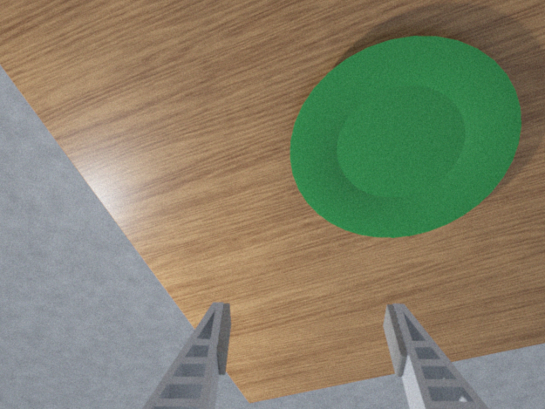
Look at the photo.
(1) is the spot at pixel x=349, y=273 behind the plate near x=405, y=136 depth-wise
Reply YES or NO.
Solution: YES.
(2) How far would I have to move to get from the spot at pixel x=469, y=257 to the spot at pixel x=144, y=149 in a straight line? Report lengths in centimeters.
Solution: 35.2 centimetres.
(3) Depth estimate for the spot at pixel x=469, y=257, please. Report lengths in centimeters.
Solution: 49.2 centimetres.
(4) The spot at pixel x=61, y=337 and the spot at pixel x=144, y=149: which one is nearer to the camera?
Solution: The spot at pixel x=144, y=149.
